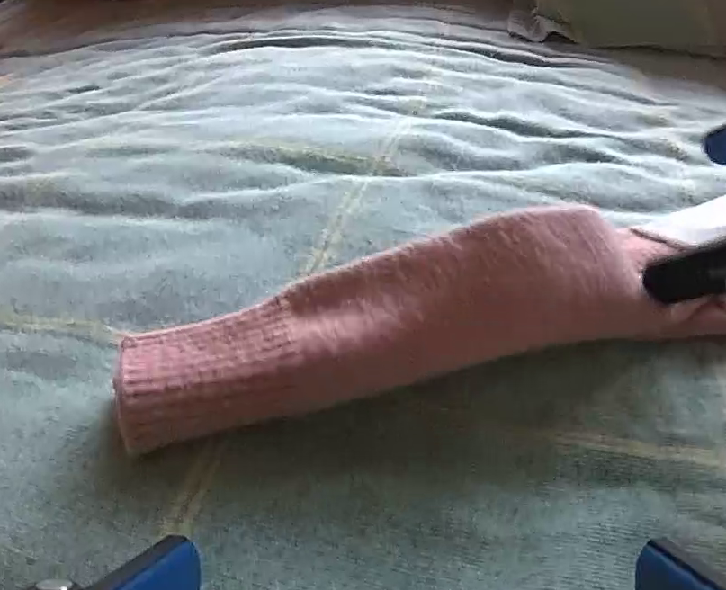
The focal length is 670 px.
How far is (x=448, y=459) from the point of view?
0.187m

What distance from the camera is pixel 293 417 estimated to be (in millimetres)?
200

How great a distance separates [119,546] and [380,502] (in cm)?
7.3

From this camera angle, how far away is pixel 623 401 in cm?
20.3

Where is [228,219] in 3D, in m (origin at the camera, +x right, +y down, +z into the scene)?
(-0.058, -0.033, 0.285)

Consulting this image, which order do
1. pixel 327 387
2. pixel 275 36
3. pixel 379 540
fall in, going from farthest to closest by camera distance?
pixel 275 36 > pixel 327 387 > pixel 379 540

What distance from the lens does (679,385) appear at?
0.685 feet

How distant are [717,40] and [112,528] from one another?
23.94 inches

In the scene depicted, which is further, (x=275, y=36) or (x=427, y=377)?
(x=275, y=36)

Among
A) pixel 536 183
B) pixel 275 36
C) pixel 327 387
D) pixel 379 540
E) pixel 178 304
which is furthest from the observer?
pixel 275 36

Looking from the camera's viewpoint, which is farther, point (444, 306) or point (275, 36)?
point (275, 36)

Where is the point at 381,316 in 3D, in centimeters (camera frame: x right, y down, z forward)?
(0.5, 0.6, 19.6)

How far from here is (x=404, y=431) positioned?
196 millimetres

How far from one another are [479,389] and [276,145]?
191mm

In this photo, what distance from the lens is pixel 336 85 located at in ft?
1.391

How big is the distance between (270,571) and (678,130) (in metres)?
0.366

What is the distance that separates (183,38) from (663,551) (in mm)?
559

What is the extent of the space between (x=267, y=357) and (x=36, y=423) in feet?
0.272

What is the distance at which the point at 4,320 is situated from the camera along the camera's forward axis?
0.782 feet

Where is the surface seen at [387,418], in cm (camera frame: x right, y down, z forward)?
(0.7, 3.7, 19.9)

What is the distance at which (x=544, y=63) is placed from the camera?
0.481 m

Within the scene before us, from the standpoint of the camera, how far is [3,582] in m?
0.152

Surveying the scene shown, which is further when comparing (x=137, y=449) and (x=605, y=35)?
(x=605, y=35)
